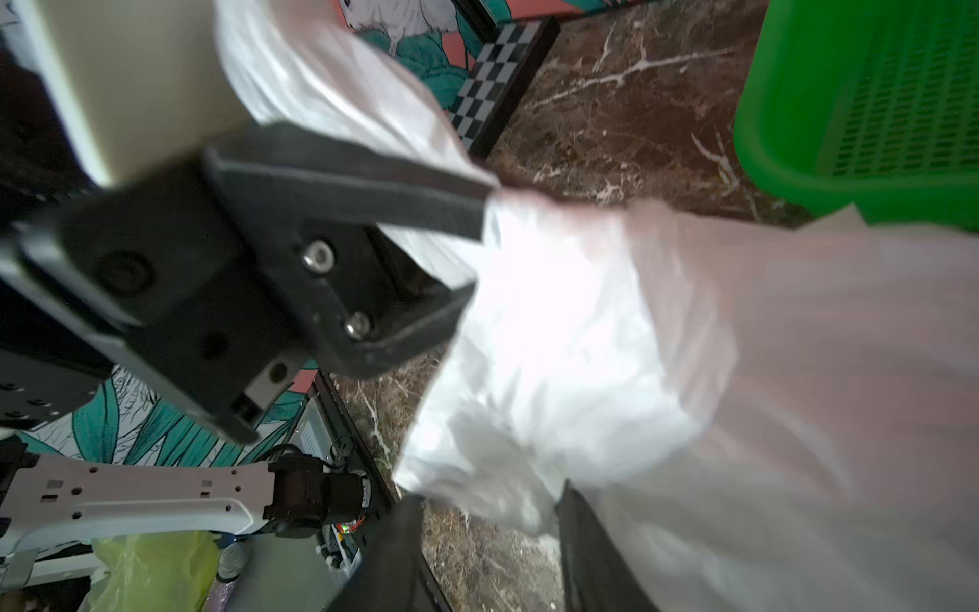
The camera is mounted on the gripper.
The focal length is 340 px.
Query: Do you know how far the fingertips are from the bag near (583, 317)?
1. 2.8 cm 2. 6.2 cm 3. 4.2 cm
Result: 2. 6.2 cm
